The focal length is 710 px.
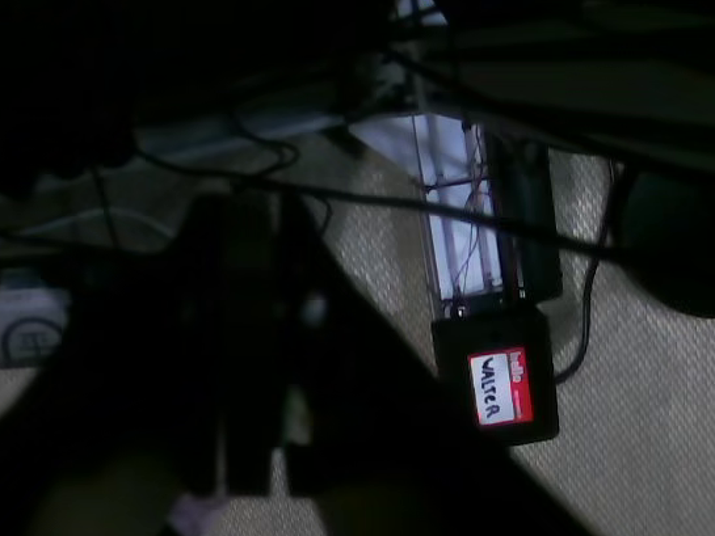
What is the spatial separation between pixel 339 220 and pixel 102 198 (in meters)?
0.220

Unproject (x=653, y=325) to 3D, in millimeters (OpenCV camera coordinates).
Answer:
(293, 59, 777)

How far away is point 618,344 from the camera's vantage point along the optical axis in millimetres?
777

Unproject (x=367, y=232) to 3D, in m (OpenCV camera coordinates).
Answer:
(0.006, -0.033, 0.679)

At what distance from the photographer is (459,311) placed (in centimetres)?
65.8

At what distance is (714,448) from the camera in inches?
32.55

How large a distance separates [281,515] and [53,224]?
15.39 inches

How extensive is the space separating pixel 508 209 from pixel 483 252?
0.140ft

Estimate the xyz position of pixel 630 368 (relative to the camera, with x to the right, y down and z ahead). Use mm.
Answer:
(274, 105, 786)

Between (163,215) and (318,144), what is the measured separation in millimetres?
156

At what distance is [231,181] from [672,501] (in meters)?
0.596

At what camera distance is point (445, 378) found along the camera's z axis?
650 mm

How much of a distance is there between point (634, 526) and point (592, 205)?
37.4 cm

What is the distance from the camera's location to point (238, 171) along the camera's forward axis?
0.643 m

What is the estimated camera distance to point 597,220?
725 millimetres

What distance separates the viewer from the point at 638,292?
0.764 metres

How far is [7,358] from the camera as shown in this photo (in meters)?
0.642

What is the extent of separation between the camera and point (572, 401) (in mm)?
787
